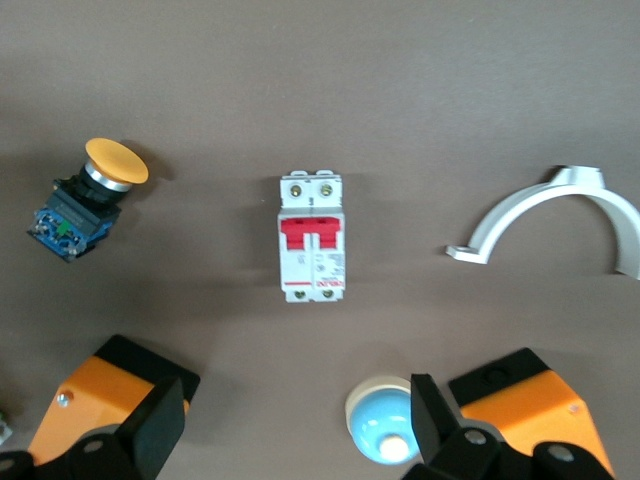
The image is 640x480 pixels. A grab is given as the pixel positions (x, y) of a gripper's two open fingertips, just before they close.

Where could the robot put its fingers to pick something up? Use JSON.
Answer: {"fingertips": [[264, 229], [360, 227]]}

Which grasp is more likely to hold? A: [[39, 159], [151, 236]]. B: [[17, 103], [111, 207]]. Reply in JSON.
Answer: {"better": "A", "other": "finger_hits_object"}

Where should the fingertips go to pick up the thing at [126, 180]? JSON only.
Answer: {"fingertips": [[59, 165], [135, 226]]}

